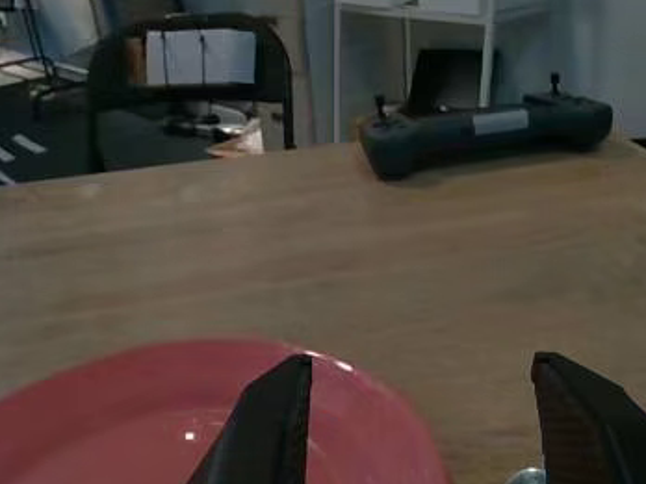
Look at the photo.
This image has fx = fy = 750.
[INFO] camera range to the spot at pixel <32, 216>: 59 cm
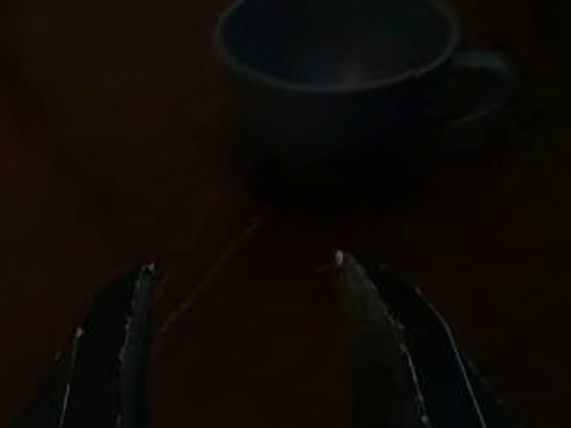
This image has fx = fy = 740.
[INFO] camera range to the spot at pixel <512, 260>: 27 cm
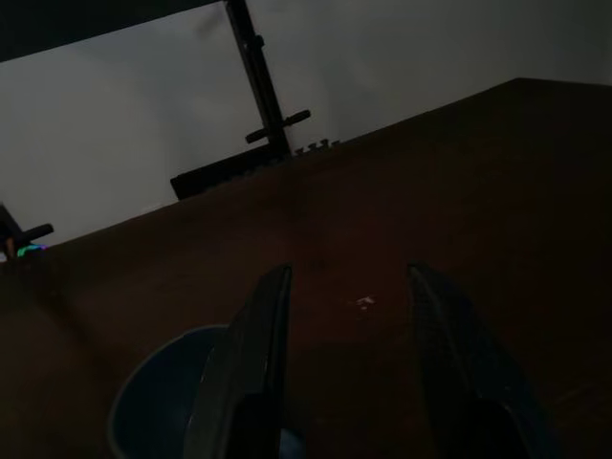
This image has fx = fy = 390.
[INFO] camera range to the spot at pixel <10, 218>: 99 cm
